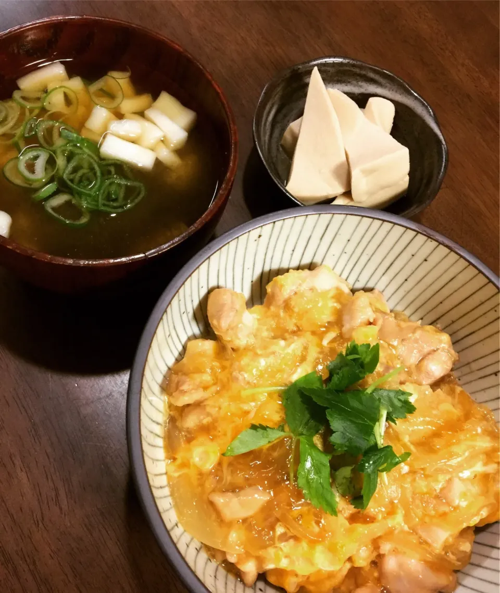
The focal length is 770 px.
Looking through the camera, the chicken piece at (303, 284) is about 0.330 metres away.
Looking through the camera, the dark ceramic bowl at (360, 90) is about 0.401 metres away.
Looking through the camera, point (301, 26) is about 0.448 metres away.
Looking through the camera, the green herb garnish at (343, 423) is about 0.294 metres away.
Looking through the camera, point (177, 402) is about 0.307 metres away.
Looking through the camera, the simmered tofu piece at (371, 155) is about 0.376 metres away.
